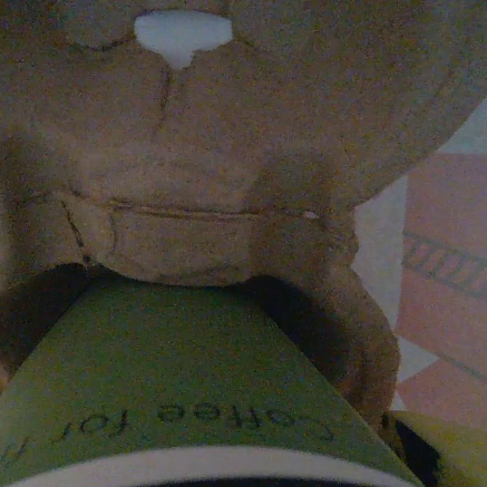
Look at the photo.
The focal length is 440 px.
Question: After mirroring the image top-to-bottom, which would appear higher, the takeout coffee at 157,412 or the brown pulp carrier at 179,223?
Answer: the takeout coffee

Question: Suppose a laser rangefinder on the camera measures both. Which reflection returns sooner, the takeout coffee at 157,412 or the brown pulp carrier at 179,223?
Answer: the takeout coffee

